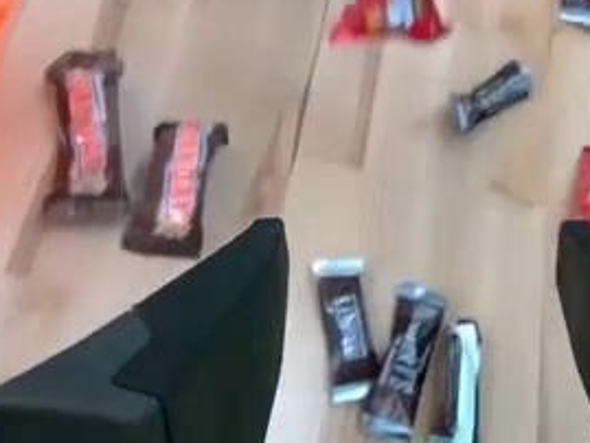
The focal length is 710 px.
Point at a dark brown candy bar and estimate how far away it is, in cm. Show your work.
Position in the image: (167, 218)
Opposite edges: (160, 252), (191, 122)
Apparent size = sqrt((191 - 160)^2 + (252 - 122)^2) = 134 px
Physical size ≈ 7.2 cm
Distance from the camera = focal length * physical size / apparent size = 710 * 7.2 / 134 = 38.1 cm
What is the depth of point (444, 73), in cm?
50.1
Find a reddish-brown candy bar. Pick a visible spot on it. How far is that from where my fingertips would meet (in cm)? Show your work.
Where the fingertips would meet: pixel (427, 249), depth ≈ 11.0 cm
Reddish-brown candy bar: pixel (84, 196), depth ≈ 36.4 cm
Forward = object depth - fingertip depth = 36.4 - 11.0 = 25.4 cm
Right of the fingertips ≈ -15.3 cm
Down from the fingertips ≈ 1.7 cm
Distance = sqrt(forward^2 + right^2 + down^2) = sqrt(25.4^2 + (-15.3)^2 + 1.7^2) = 29.7 cm
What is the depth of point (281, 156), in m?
0.430
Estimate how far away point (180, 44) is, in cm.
43.8
